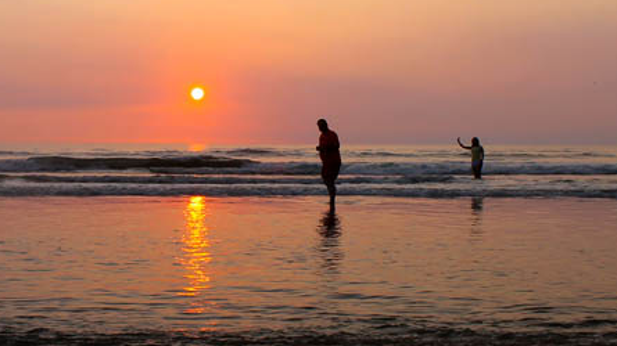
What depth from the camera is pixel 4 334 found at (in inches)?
242

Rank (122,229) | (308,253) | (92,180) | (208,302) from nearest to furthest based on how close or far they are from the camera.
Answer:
1. (208,302)
2. (308,253)
3. (122,229)
4. (92,180)

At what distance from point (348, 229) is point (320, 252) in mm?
3069

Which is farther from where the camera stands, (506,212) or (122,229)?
(506,212)

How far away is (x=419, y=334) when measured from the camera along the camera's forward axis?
6.44 metres

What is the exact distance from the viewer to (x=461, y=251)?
1133cm

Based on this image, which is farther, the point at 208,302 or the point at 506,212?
the point at 506,212

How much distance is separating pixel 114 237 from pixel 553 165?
31743 mm

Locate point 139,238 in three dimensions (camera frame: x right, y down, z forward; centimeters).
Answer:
(-253, 98, 1230)

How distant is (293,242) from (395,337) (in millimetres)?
5745

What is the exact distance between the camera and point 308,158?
5342 centimetres

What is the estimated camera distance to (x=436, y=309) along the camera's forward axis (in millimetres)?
7386

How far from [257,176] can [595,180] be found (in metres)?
13.5

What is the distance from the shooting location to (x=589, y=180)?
110 ft

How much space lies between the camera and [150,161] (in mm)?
45446

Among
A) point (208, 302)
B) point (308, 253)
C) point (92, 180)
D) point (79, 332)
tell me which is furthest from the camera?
point (92, 180)

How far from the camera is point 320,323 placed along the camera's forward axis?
6.74 meters

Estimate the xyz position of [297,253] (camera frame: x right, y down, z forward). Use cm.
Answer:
(-15, 105, 1082)

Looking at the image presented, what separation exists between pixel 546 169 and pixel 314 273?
105 ft

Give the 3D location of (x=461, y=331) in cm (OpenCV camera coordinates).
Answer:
(116, 121, 655)

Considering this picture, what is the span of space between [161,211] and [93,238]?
205 inches

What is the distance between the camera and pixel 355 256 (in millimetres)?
10649
